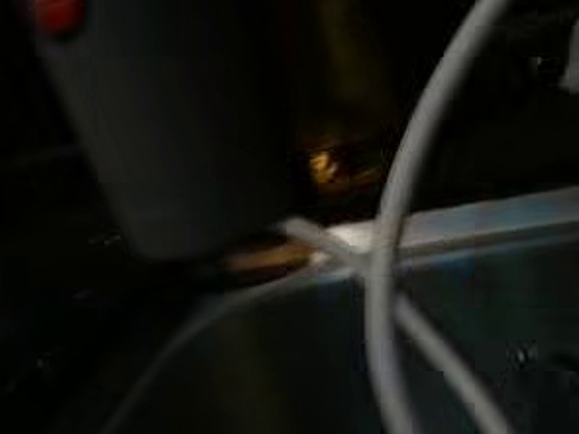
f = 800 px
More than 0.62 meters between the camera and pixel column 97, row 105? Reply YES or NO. NO
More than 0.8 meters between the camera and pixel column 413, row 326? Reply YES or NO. NO
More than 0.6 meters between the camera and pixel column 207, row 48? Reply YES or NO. NO
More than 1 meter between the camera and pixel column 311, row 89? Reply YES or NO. NO
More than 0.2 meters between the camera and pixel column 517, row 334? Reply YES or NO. YES
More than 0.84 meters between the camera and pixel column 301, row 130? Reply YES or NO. NO
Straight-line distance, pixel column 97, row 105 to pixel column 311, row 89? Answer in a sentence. Pixel column 311, row 89 lies at a distance from pixel column 97, row 105 of about 0.12 meters.
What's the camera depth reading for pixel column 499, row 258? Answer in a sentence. Seen from the camera, pixel column 499, row 258 lies at a depth of 0.43 meters.
